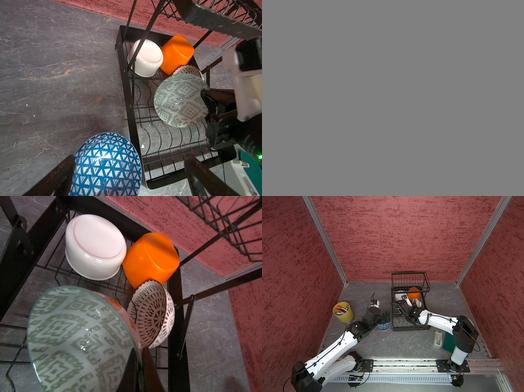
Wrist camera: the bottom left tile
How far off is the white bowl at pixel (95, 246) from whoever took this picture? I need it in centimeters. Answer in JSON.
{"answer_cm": 18.3}
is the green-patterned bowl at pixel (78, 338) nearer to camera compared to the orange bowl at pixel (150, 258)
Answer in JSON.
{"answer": true}
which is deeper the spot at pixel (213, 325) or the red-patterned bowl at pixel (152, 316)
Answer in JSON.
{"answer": "spot at pixel (213, 325)"}
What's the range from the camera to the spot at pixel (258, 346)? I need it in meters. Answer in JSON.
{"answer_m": 0.393}
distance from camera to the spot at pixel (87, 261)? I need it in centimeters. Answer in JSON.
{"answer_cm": 18.0}
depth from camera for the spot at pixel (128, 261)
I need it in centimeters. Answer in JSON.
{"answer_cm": 22.6}
